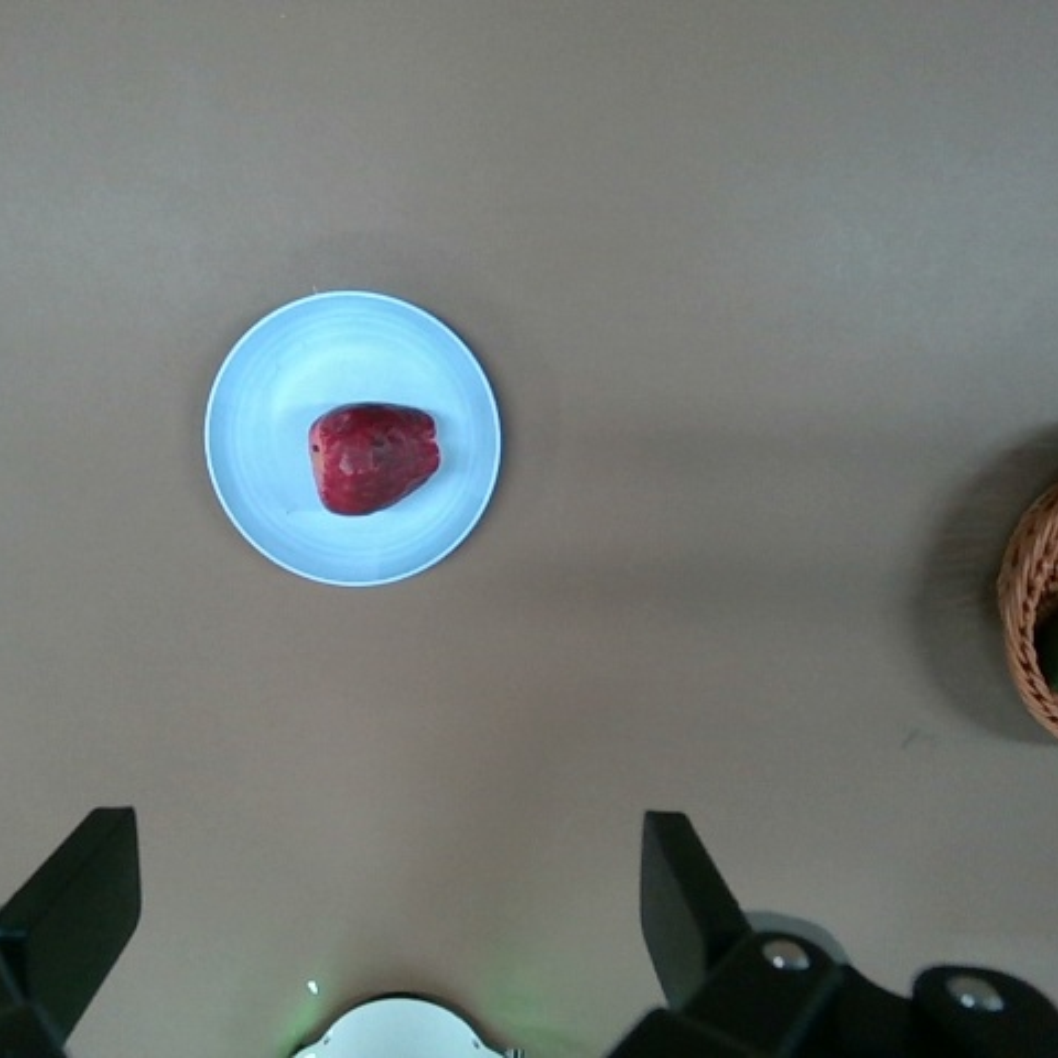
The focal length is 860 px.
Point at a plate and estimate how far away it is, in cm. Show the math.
Location: (340, 347)
Edges: (206, 438), (499, 438)
Apparent span = 499 - 206 = 293 px
Real span ≈ 19.8 cm
Distance from the camera = focal length · real span / apparent span = 860 · 19.8 / 293 = 58.1 cm
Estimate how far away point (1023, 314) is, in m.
0.57
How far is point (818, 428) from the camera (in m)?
0.59
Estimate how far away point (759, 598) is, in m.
0.62
